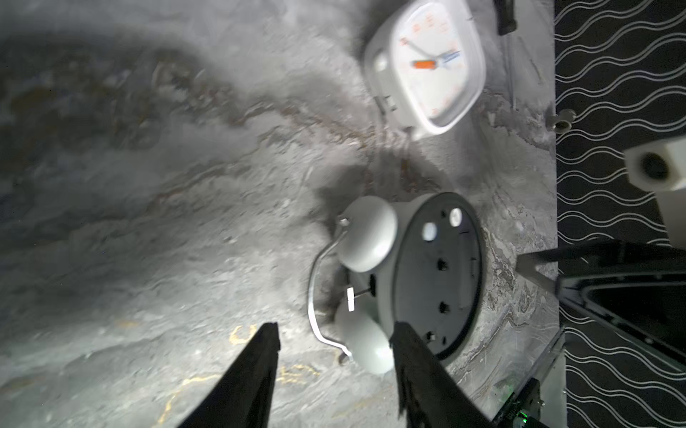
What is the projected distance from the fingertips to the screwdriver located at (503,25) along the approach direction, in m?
Approximately 0.340 meters.
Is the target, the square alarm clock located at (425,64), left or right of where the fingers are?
Right, I think.
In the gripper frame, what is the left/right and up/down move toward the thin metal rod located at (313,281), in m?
Go 0.018 meters to the left and 0.035 meters down.
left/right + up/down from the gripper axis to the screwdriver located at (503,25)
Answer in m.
Aligning the claw with the screwdriver located at (503,25) in the gripper frame takes 0.232 meters to the right and 0.144 meters up.
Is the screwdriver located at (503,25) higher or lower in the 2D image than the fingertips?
In the 2D image, the screwdriver located at (503,25) appears higher than the fingertips.
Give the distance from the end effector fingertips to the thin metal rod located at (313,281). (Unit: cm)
Around 7.7 centimeters, I'd say.
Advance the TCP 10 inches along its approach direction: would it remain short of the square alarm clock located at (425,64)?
Nope.
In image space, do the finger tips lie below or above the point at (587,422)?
The finger tips appear above the point at (587,422) in the shot.
